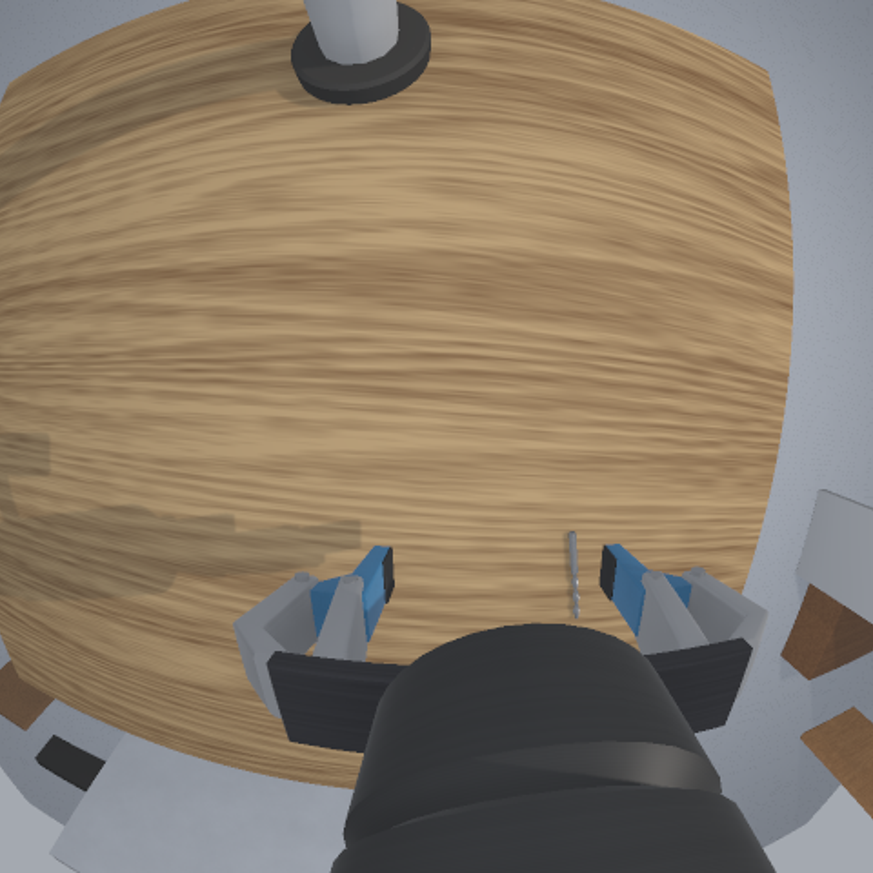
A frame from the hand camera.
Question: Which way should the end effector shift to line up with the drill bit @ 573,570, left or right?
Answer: Right

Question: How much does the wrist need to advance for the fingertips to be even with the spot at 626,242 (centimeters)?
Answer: 10.4 cm

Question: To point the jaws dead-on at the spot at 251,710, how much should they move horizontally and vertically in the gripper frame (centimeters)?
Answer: Left by 19.0 cm / down by 19.1 cm

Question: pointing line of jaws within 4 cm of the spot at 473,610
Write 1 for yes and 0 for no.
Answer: 0

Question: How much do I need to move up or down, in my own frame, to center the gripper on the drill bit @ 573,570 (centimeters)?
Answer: Down by 5.2 cm

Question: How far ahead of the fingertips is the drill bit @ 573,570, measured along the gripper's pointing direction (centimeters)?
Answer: 10.7 cm

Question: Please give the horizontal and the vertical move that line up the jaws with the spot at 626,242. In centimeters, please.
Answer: Right by 8.6 cm / up by 15.7 cm

